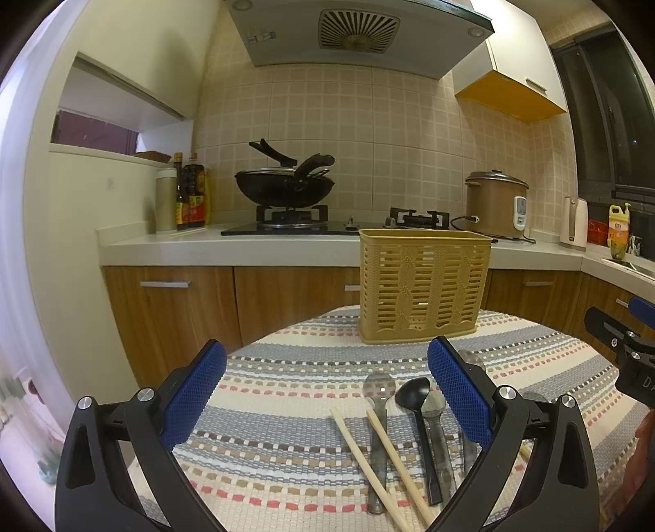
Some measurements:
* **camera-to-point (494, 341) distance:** 302 mm
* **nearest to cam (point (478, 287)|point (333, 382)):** Point (333, 382)
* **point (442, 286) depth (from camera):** 305 mm
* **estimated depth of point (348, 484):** 135 mm
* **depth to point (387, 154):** 991 mm
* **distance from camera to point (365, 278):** 317 mm
